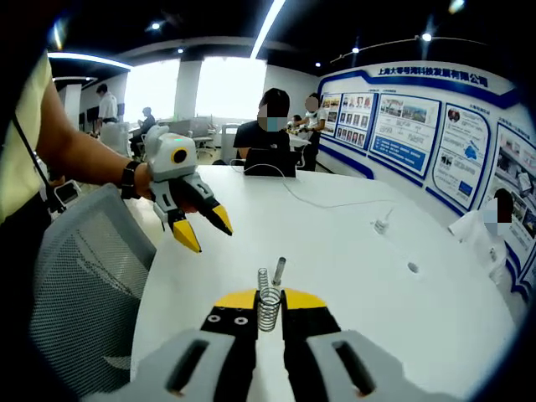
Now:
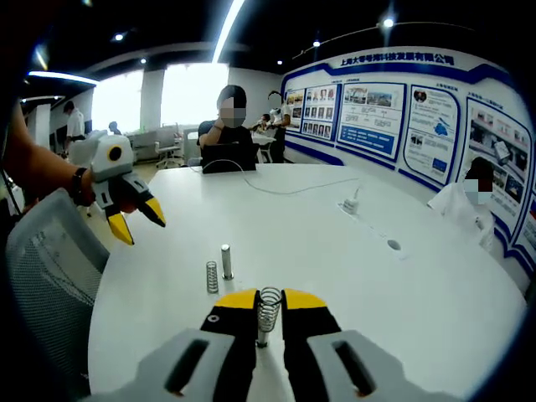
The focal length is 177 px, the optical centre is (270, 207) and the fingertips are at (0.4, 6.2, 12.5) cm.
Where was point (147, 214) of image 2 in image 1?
[213, 221]
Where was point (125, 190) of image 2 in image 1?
[187, 193]
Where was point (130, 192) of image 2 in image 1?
[193, 195]
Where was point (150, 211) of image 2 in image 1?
[217, 219]
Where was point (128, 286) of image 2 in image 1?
[176, 285]
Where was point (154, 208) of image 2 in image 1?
[222, 217]
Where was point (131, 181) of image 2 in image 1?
[194, 184]
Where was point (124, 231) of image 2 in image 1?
[191, 238]
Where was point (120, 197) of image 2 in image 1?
[180, 198]
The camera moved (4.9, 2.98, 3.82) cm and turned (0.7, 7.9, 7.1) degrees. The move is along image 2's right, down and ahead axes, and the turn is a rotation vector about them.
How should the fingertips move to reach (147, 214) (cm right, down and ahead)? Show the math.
Same point in image 1: (213, 221)
Lens distortion: too large to triangulate
Depth ≈ 21.2 cm
Right of the camera ≈ -17.8 cm
Down from the camera ≈ 1.1 cm
Offset = (right, down, depth) - fingertips = (-17.8, 1.1, 21.2) - (0.4, 6.2, 12.5) = (-18.2, -5.1, 8.7) cm
Would the fingertips close on that exact spot? no
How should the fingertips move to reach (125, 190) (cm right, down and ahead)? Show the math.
Same point in image 1: (187, 193)
Lens distortion: too large to triangulate
Depth ≈ 20.4 cm
Right of the camera ≈ -22.4 cm
Down from the camera ≈ -2.6 cm
Offset = (right, down, depth) - fingertips = (-22.4, -2.6, 20.4) - (0.4, 6.2, 12.5) = (-22.8, -8.8, 7.9) cm
Would the fingertips close on that exact spot? no
